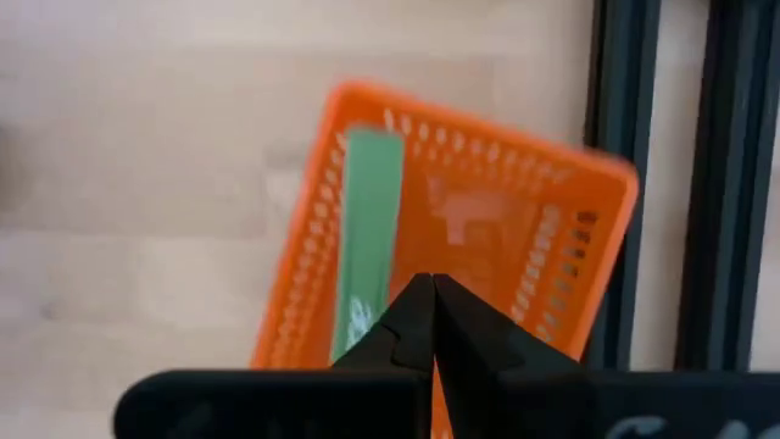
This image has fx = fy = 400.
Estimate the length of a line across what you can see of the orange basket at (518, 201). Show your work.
Physical size ≈ 11.5 cm
Edge pixels: (291, 219), (596, 310)
Size in the image = √((596 − 291)² + (310 − 219)²) = 318 px
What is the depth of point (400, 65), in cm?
18.6
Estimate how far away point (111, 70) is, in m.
0.192
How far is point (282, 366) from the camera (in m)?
0.156
